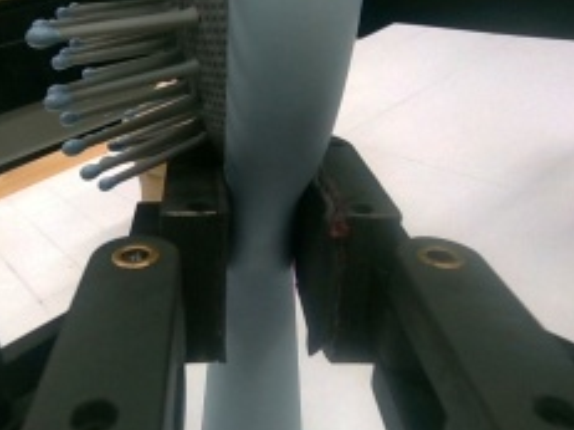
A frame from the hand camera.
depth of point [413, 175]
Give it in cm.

35.4 cm, roughly.

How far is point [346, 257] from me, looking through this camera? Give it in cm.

It's about 8.2 cm away.

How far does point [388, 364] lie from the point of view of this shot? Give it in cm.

Somewhere near 8.3 cm.

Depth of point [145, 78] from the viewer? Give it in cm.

The depth is 9.7 cm.

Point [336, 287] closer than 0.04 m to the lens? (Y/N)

N

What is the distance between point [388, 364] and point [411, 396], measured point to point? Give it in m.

I'd say 0.006 m.

